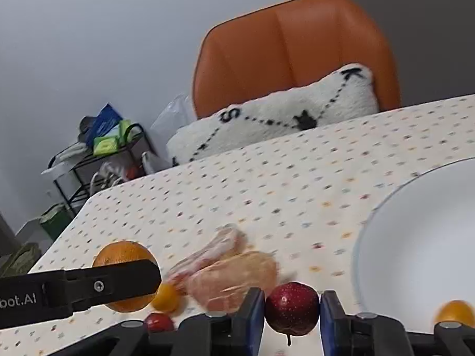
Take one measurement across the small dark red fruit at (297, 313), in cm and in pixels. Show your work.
Real size ≈ 1.9 cm
Endpoints: (273, 289), (312, 328)
Size in pixels = √((312 - 273)² + (328 - 289)²) = 55 px
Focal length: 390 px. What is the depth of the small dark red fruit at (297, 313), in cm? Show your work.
Depth = focal length × real size / size in pixels = 390 × 1.9 / 55 = 13.5 cm
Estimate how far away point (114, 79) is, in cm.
186.9
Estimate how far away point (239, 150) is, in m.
0.54
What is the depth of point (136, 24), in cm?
170.2
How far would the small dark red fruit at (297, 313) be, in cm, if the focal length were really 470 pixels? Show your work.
Depth = focal length × real size / size in pixels = 470 × 1.9 / 55 = 16.2 cm
